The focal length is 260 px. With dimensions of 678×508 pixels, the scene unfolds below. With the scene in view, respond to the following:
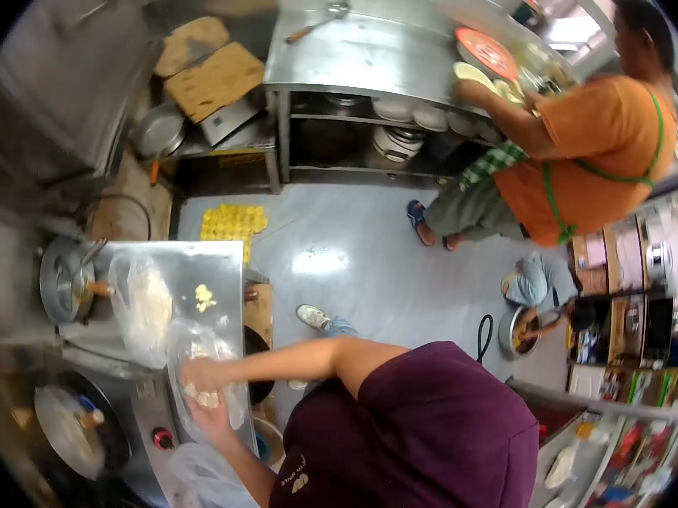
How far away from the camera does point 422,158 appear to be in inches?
57.35

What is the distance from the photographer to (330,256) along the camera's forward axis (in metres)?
1.415

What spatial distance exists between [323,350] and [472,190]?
2.554ft

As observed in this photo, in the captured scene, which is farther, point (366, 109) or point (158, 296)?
point (366, 109)

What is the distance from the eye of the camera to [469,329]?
1477 millimetres

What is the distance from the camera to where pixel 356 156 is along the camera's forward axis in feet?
4.673

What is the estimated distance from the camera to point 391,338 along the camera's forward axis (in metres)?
1.413

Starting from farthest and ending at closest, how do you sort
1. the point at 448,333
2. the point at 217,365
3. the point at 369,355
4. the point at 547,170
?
the point at 448,333 > the point at 547,170 > the point at 217,365 > the point at 369,355

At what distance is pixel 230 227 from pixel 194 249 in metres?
0.787

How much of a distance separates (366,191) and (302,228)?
0.432 m

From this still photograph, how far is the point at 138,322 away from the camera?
43.2 centimetres

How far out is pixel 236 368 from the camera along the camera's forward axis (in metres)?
0.371

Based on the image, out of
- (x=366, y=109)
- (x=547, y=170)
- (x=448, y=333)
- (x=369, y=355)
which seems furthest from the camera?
(x=448, y=333)

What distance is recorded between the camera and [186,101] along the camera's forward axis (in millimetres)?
667

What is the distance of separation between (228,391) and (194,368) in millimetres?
135

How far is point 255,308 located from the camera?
105.2 centimetres

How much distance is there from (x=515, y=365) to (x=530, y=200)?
4.646 feet

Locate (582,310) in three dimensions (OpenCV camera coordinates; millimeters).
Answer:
(1395, 331, 968)

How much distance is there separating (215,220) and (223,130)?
0.595 m

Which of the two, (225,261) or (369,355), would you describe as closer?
(369,355)

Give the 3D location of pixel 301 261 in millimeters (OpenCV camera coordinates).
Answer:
(-200, 42, 1395)

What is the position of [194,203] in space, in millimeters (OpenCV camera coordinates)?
(-828, -289, 1314)
